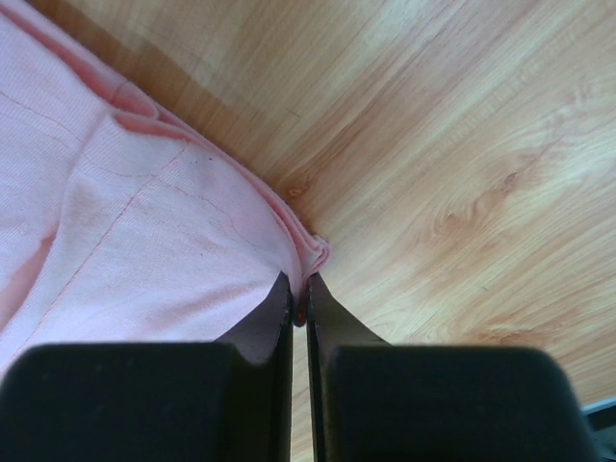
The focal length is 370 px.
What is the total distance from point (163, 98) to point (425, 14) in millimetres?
70

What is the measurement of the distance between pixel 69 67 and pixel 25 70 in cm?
1.2

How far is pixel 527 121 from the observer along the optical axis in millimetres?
107

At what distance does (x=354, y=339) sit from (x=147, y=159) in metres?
0.08

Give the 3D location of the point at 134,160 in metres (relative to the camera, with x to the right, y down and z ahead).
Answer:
(-0.052, -0.021, 0.113)

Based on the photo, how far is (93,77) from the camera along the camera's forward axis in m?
0.10

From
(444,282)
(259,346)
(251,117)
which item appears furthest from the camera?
(444,282)

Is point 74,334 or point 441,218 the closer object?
point 441,218

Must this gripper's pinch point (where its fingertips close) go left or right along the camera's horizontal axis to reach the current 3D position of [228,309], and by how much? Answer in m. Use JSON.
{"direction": "left", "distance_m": 0.032}

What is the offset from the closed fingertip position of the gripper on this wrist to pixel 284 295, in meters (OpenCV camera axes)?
(-0.005, 0.000, -0.035)

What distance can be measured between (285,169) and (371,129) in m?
0.03

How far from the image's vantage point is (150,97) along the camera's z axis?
10.1cm

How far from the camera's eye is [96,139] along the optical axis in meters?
0.11

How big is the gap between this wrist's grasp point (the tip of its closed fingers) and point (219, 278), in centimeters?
3.3

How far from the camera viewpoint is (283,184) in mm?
121

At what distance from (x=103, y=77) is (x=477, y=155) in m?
0.11

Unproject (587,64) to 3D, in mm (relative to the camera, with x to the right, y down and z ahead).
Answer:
(75, -43, 97)

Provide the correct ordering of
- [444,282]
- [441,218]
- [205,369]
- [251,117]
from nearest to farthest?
1. [205,369]
2. [251,117]
3. [441,218]
4. [444,282]

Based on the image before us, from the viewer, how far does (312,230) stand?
5.30 inches

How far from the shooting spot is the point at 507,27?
0.09 m

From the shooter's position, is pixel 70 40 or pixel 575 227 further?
pixel 575 227

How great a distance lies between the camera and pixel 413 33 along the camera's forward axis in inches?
3.58

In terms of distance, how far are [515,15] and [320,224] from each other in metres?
0.08

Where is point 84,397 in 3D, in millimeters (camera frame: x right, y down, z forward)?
(-19, 14, 32)

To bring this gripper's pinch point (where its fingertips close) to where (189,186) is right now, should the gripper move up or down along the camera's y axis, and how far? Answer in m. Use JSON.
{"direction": "up", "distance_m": 0.034}

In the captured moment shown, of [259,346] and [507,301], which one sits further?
[507,301]

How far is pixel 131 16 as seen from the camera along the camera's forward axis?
8.7 centimetres
